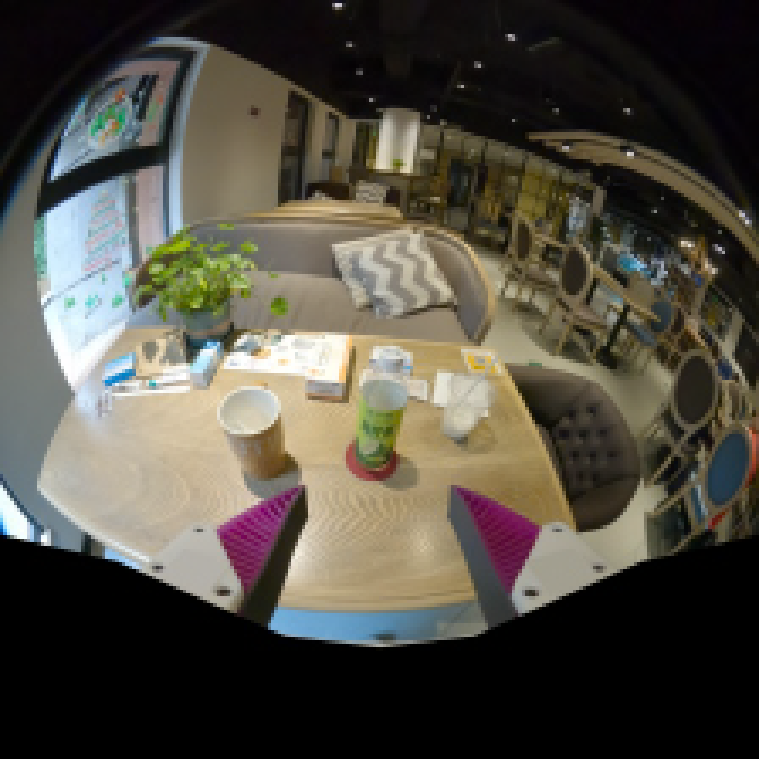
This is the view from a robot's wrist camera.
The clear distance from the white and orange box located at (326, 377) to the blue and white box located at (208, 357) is 22.0 cm.
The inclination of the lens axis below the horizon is 41 deg.
